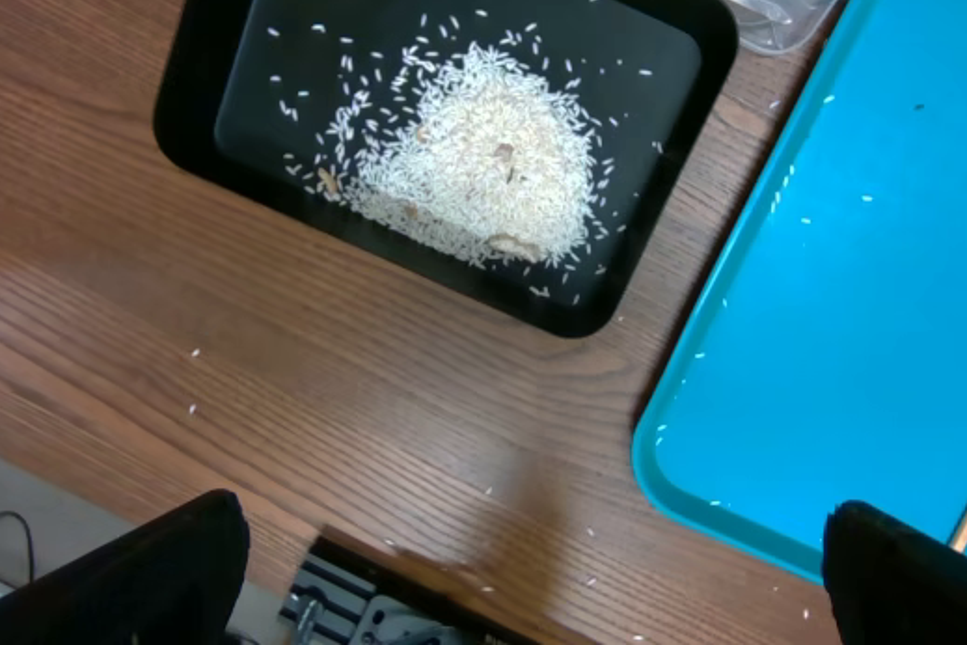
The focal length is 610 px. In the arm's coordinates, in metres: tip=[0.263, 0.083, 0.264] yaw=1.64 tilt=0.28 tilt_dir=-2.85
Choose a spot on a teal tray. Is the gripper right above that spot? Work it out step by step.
Teal tray: at (939, 194)
Going straight down, the gripper lands at: (566, 289)
Offset right in the picture ≈ 0.205 m
Offset up in the picture ≈ 0.058 m
Picture right, in the arm's axes = (cos(yaw), sin(yaw)) = (cos(1.64), sin(1.64)) = (-0.069, 0.998)
Picture up, in the arm's axes = (-sin(yaw), cos(yaw)) = (-0.998, -0.069)
Move = offset right × picture right + offset up × picture up = 0.205 × (-0.069, 0.998) + 0.058 × (-0.998, -0.069) = (-0.072, 0.201) m
Goal = tip + move = (0.263, 0.083) + (-0.072, 0.201) = (0.191, 0.284) m
Distance to move = √((-0.072)² + 0.201²) = 0.214 m
Lined up (within 0.02 m)? 0.214 ≥ 0.02, so no
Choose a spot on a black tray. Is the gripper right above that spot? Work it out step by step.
Black tray: at (654, 23)
Going straight down, the gripper lands at: (566, 289)
Offset right in the picture ≈ 0.044 m
Offset up in the picture ≈ 0.146 m
Picture right, in the arm's axes = (cos(yaw), sin(yaw)) = (cos(1.64), sin(1.64)) = (-0.069, 0.998)
Picture up, in the arm's axes = (-sin(yaw), cos(yaw)) = (-0.998, -0.069)
Move = offset right × picture right + offset up × picture up = 0.044 × (-0.069, 0.998) + 0.146 × (-0.998, -0.069) = (-0.149, 0.034) m
Goal = tip + move = (0.263, 0.083) + (-0.149, 0.034) = (0.114, 0.117) m
Distance to move = √((-0.149)² + 0.034²) = 0.153 m
Lined up (within 0.02 m)? 0.153 ≥ 0.02, so no
